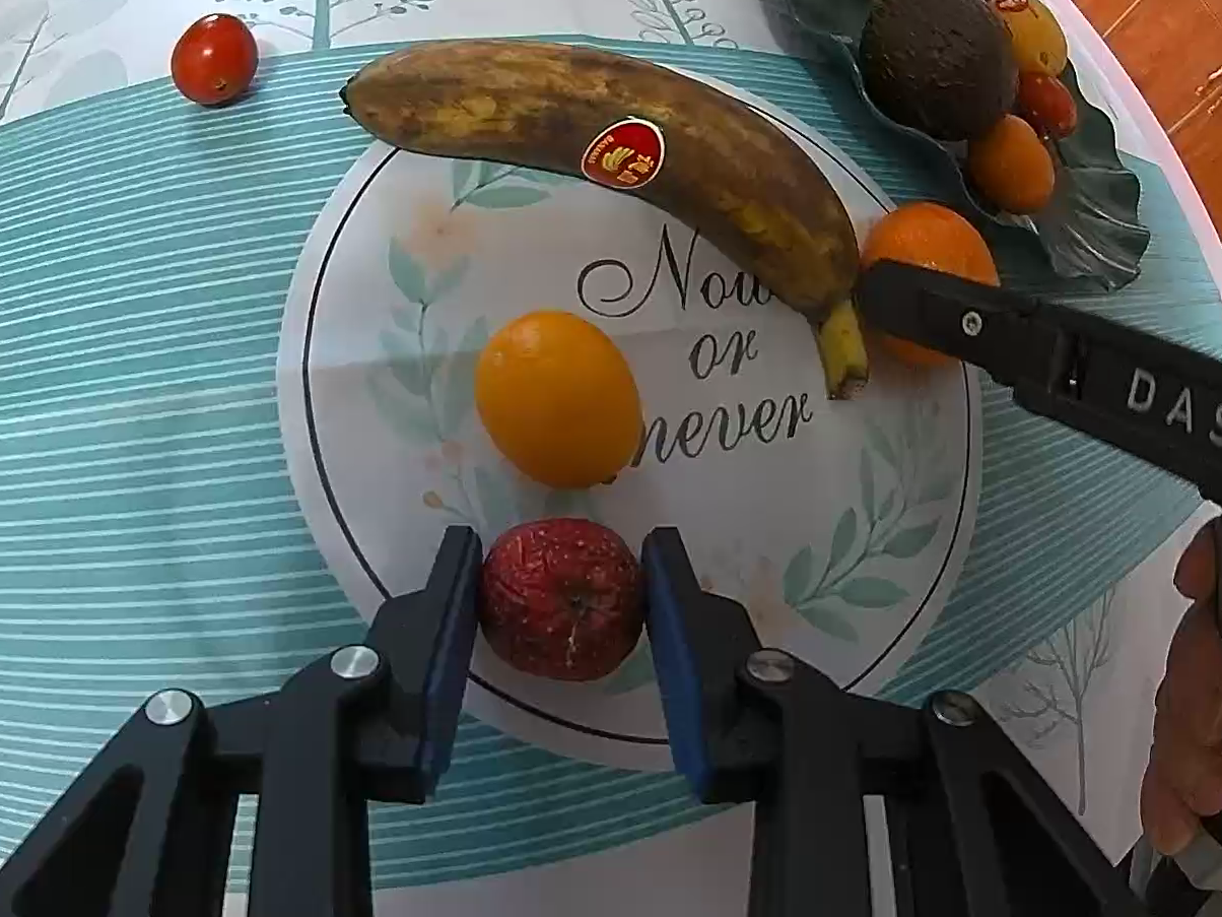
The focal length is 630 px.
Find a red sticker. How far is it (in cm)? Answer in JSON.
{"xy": [625, 157], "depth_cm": 14.7}
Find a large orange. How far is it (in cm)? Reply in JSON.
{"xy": [557, 400], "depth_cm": 11.5}
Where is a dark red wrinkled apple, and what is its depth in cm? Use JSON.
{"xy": [563, 592], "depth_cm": 10.2}
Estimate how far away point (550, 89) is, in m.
0.14
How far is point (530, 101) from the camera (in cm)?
13.9
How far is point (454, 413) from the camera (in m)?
0.14
